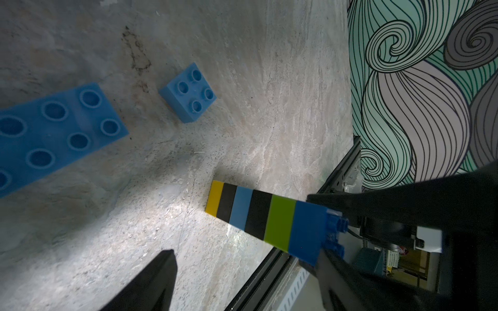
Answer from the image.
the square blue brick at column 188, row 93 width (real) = 3.6 centimeters
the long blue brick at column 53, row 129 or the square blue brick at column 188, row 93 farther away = the square blue brick
